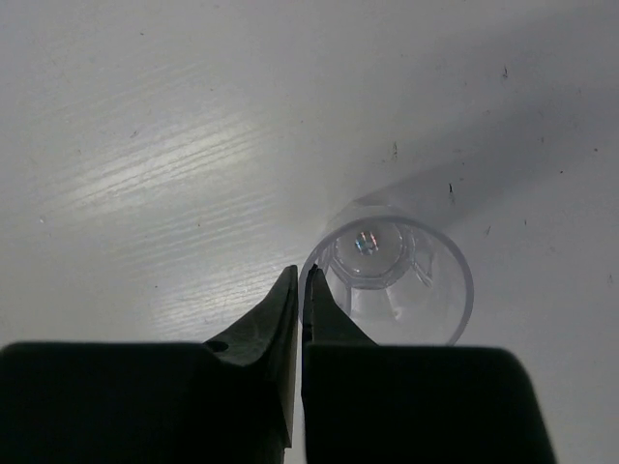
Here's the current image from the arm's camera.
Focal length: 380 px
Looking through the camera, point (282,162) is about 19.5 cm away.
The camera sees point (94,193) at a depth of 20.4 cm.
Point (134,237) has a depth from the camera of 21.0 cm.
